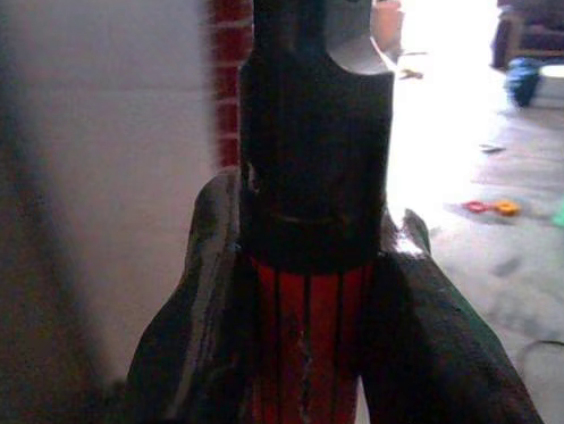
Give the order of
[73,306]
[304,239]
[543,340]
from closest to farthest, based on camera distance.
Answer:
[304,239], [73,306], [543,340]

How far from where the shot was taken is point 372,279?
7.5cm

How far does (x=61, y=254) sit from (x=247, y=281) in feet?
2.758

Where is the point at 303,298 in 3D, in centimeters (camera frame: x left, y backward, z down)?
(-0.3, -6.9, 1.3)

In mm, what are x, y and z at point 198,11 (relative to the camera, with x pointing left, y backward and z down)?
(105, -572, -249)

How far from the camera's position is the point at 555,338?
1158mm

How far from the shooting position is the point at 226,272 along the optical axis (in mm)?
70

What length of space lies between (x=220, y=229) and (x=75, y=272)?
83.8 cm

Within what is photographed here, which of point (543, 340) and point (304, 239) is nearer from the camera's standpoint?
point (304, 239)

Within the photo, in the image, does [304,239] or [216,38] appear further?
[216,38]

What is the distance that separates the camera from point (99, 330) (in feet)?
2.871

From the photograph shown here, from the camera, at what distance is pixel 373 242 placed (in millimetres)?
71

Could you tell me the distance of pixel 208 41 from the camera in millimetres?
586

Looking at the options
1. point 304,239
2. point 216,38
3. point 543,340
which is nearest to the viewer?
point 304,239

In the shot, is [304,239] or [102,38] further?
[102,38]

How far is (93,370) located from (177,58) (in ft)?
2.090

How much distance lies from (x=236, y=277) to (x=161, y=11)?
1.938 feet

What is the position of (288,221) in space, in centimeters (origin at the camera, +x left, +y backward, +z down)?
(-0.1, -6.5, 0.1)

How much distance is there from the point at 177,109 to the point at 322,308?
1.987 ft

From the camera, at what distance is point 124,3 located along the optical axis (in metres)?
0.580

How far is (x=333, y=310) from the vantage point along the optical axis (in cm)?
7.1

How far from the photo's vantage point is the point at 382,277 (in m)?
0.075

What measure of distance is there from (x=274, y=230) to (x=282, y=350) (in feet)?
0.069
